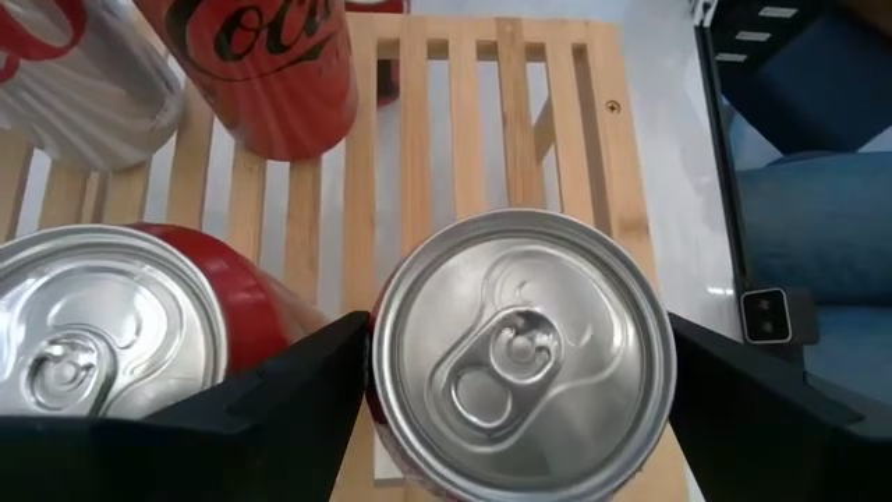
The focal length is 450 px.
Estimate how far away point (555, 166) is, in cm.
24.7
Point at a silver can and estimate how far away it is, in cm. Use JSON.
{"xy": [524, 347], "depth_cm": 8.4}
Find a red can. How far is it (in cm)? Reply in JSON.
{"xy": [261, 49], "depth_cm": 14.4}
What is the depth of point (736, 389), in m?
0.071
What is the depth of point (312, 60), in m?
0.161
